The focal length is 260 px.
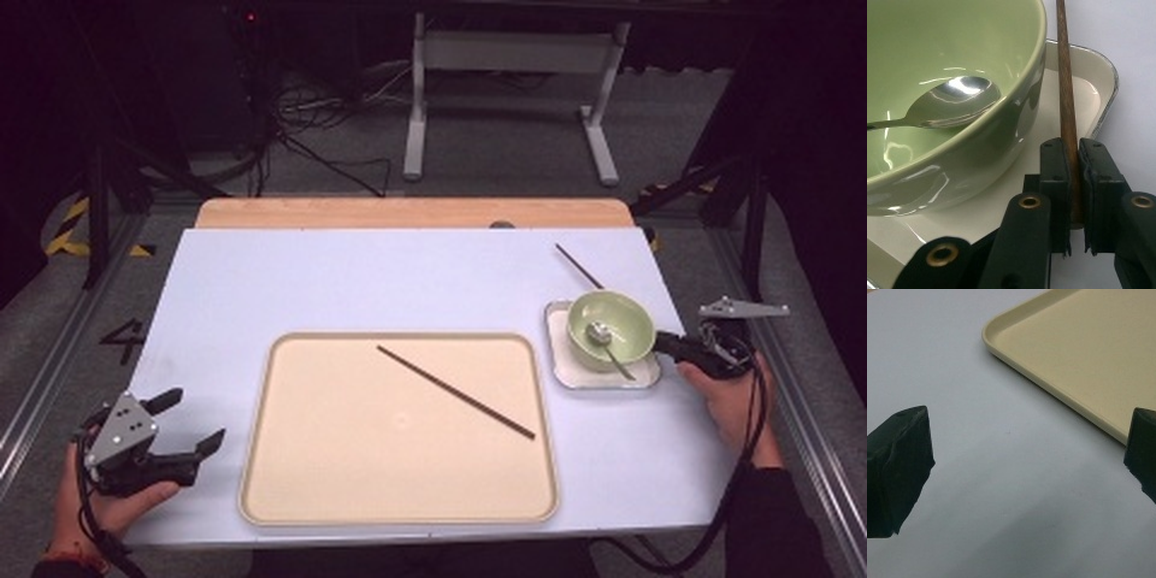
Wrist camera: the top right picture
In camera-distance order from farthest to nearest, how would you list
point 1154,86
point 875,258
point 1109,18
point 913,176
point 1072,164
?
1. point 1109,18
2. point 1154,86
3. point 875,258
4. point 1072,164
5. point 913,176

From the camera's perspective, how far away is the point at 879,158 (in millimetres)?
146

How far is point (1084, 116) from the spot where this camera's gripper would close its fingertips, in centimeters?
4.7

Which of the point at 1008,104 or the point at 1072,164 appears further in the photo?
the point at 1072,164

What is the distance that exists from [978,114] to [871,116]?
6.0cm

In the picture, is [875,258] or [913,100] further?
[913,100]

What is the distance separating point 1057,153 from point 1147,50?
0.13m

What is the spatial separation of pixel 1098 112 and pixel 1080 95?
17 millimetres

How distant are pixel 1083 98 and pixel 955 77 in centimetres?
7.4

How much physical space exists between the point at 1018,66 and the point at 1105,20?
10.4 cm

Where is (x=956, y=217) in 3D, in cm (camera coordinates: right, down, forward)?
(-2.6, 3.5, 13.2)

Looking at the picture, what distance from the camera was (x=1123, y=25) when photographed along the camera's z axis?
18.3cm

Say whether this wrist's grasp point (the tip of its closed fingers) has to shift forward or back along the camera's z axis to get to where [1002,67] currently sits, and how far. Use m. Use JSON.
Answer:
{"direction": "forward", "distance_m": 0.037}

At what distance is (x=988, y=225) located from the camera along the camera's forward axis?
0.412 ft

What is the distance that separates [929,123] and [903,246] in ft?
0.20

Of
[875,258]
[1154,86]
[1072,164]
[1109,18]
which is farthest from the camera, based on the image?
[1109,18]

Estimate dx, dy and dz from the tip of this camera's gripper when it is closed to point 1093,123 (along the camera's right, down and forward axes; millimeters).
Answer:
(21, -18, 30)

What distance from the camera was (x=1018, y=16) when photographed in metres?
0.12

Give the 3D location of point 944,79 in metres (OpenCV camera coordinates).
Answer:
(-0.039, -0.039, 0.164)

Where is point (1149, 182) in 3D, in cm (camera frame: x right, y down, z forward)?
(6.7, 1.9, 11.9)

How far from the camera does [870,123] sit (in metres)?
0.14

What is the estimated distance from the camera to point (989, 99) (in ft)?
0.47

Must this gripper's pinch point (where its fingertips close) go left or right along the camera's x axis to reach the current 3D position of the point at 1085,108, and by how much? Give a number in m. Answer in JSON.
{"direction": "right", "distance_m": 0.019}

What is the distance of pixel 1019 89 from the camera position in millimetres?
77

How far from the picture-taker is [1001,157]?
0.10 m

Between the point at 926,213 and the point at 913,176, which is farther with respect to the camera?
the point at 926,213

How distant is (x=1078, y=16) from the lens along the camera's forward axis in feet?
0.66
